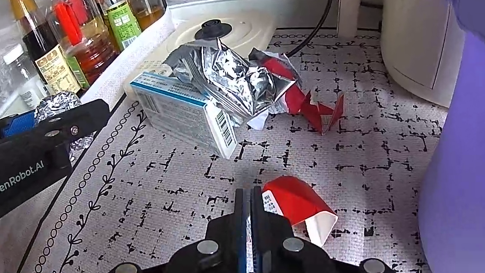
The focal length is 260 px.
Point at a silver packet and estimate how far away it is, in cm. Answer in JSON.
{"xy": [243, 89], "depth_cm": 19.6}
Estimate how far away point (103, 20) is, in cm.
34.2
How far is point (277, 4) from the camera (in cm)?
39.7
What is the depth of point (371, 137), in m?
0.22
